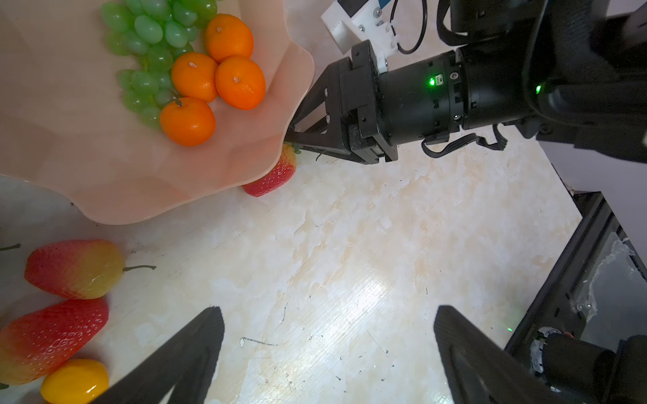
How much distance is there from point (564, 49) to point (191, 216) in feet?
0.92

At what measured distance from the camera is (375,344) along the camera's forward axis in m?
0.25

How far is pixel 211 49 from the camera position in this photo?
0.21m

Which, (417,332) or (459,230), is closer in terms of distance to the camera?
(417,332)

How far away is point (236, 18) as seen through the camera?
0.680ft

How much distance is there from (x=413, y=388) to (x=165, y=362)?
283mm

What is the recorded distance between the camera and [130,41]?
18.6 cm

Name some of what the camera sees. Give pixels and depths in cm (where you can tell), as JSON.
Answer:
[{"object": "strawberry", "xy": [273, 175]}, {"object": "counter", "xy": [349, 261], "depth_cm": 25.2}, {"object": "fruit bowl", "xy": [140, 209], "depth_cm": 14.7}]

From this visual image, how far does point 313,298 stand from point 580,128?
0.24m

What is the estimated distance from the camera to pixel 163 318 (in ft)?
0.63

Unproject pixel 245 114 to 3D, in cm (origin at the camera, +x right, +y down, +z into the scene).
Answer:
(-7.9, -7.4, 22.3)

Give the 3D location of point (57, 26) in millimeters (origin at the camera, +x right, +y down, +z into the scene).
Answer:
(-218, -128, 183)

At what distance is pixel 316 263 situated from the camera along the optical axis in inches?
9.46

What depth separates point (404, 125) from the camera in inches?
6.86

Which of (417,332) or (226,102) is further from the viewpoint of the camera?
(417,332)

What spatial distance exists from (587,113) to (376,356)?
25.4cm

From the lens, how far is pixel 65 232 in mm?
180

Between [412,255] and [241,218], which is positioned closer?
[241,218]
